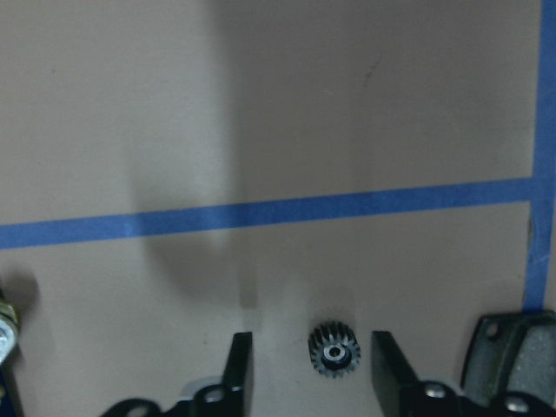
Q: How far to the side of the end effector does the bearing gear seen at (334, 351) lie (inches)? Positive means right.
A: 0.4
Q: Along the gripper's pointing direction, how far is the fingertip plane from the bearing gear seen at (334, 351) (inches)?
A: 0.5
